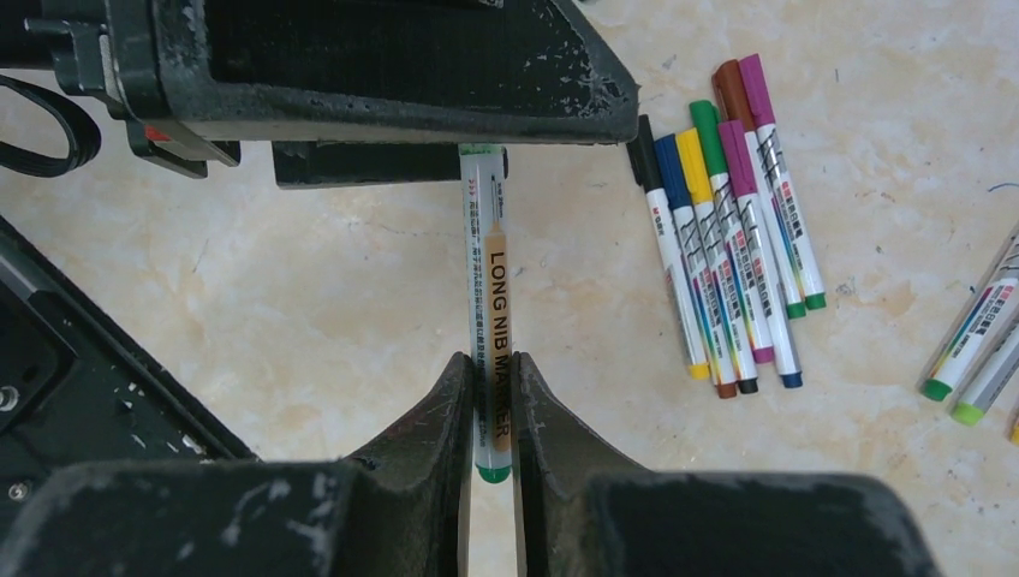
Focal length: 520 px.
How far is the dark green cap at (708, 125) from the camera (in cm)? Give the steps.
Actual span ≈ 4.1 cm
Edge pixels: (701, 99), (721, 172)
Span in the image = √((721 − 701)² + (172 − 99)²) = 76 px
Depth = focal length × actual span ÷ span in the image = 520 × 4.1 ÷ 76 = 28.1 cm
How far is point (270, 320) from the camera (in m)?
0.285
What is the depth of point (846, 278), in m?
0.268
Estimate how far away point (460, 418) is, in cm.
10.0
